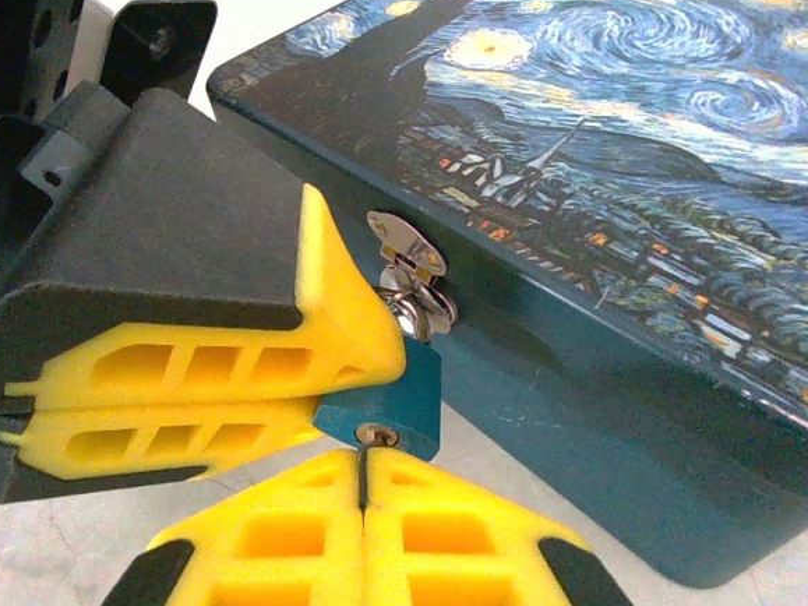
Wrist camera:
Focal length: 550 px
### Should the end effector go left or right so it's aligned with the painted box located at [585, 119]?
right

### Would the hand remain short of the padlock located at [410, 383] following a 0.0083 m forward move along its axis? Return a boolean.
true

### For alignment with the padlock located at [410, 383], what lateral step should the arm take?
right 0.009 m

